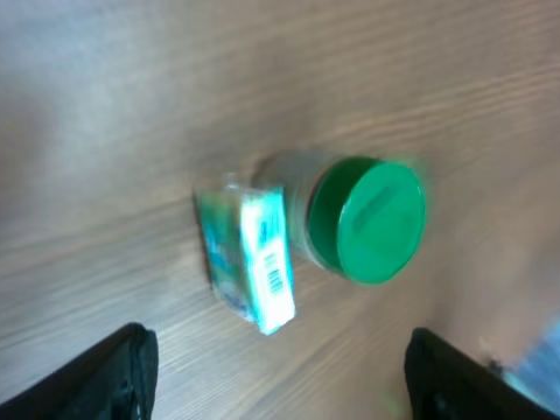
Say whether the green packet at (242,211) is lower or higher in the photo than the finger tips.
higher
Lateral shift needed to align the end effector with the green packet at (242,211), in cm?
left: 1.7 centimetres
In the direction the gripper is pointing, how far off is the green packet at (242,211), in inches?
3.8 inches
